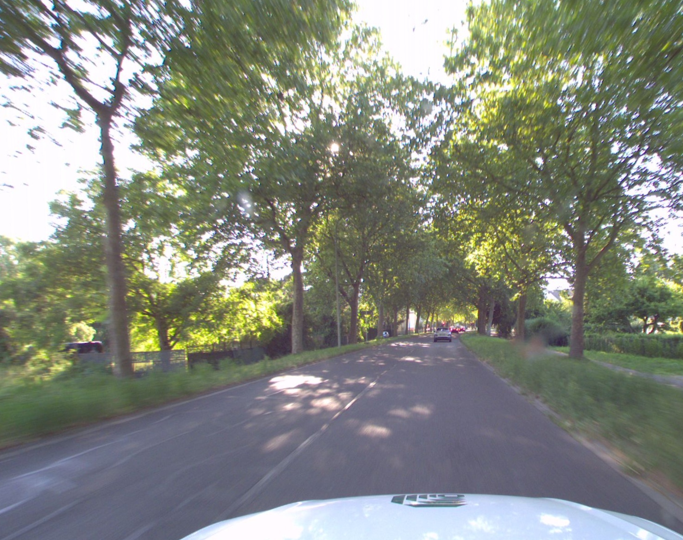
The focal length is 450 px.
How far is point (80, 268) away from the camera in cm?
2717

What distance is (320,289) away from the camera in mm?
37986

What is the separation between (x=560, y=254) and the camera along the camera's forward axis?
25.2 m

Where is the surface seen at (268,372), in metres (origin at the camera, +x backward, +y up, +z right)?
(-15.31, -3.42, -2.31)

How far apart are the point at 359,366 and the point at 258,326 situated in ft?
61.3

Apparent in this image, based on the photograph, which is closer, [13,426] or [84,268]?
[13,426]

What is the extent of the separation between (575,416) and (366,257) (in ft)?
98.3

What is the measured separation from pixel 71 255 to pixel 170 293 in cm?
559

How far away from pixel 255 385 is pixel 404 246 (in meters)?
24.6

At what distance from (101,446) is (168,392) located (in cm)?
430

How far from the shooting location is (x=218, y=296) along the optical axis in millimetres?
31787

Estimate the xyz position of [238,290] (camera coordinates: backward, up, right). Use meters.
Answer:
(-30.71, -1.44, -6.35)

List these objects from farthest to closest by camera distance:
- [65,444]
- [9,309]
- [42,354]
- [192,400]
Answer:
[9,309] > [42,354] > [192,400] > [65,444]

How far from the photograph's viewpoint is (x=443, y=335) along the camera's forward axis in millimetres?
43887

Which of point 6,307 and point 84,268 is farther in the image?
point 6,307

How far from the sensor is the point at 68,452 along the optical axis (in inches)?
241

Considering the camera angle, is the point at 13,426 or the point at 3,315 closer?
the point at 13,426

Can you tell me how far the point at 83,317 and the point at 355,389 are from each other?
1972cm

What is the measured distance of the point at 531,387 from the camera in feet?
30.3

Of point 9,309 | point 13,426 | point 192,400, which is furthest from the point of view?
point 9,309

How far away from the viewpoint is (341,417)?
7435 mm

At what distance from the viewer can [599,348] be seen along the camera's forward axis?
35.9m

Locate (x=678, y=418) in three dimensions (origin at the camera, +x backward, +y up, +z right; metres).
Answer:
(-4.30, -1.63, 3.78)
